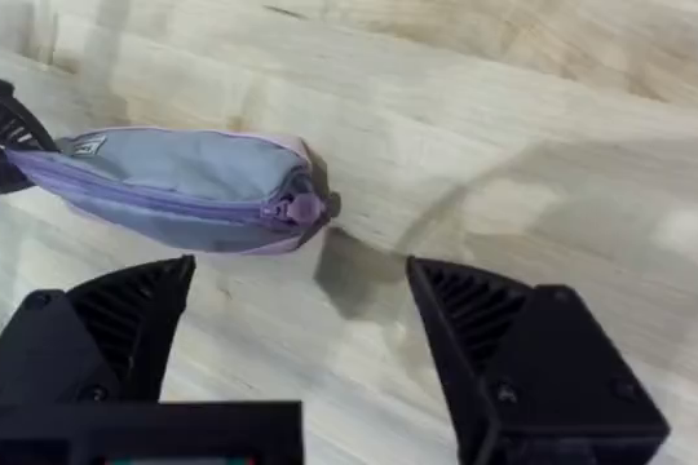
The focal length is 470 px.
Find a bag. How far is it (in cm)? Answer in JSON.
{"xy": [208, 189], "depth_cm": 27.6}
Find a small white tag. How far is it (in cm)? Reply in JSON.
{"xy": [85, 149], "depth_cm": 32.5}
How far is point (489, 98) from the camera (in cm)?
28.6
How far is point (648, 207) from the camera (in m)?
0.259
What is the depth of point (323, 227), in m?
0.334
